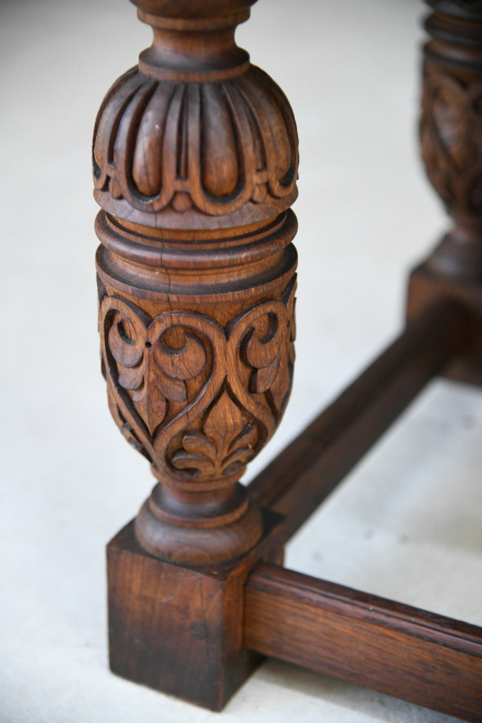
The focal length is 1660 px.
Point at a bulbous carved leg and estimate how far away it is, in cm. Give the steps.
Location: (198, 382)
Edge pixels: (198, 561), (201, 244)
Size in pixels = √((201 − 198)² + (561 − 244)²) = 317 px
Real size ≈ 16.8 cm
Depth = focal length × real size / size in pixels = 1660 × 16.8 / 317 = 88.0 cm
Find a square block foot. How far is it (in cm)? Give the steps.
Location: (178, 623)
Edge pixels: (110, 542), (235, 689)
Size in pixels = √((235 − 110)² + (689 − 542)²) = 193 px
Real size ≈ 11.0 cm
Depth = focal length × real size / size in pixels = 1660 × 11.0 / 193 = 94.6 cm
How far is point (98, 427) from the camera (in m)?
1.233
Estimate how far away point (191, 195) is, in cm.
82.3
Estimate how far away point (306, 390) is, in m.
1.307
